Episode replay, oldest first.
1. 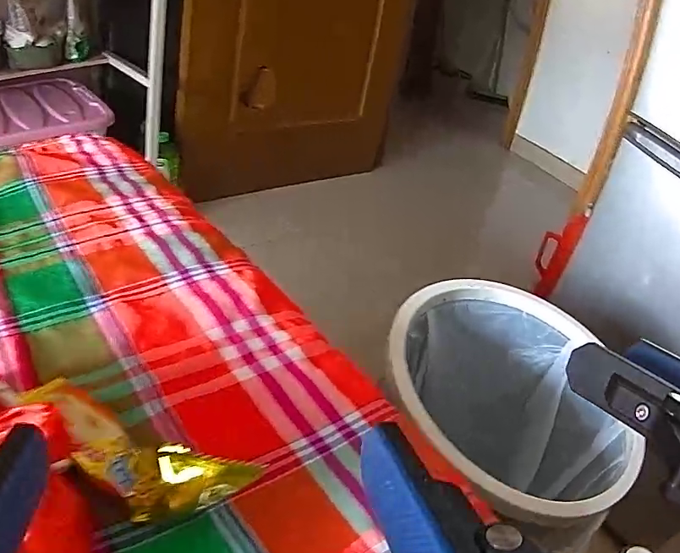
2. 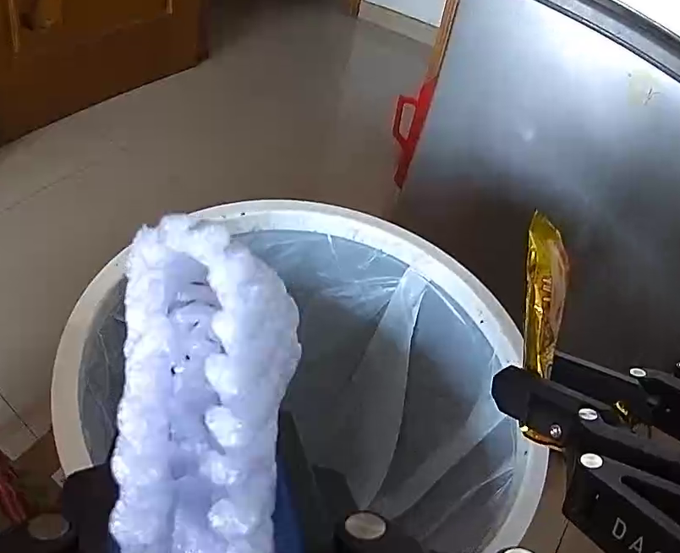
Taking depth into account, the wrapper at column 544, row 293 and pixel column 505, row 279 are 21 inches apart.
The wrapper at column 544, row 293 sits 8 inches from the camera.
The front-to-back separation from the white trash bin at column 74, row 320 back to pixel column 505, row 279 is 19 inches.
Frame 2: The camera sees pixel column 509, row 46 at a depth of 21 inches.
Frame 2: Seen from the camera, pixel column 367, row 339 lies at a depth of 14 inches.
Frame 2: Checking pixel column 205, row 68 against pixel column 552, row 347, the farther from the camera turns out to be pixel column 205, row 68.
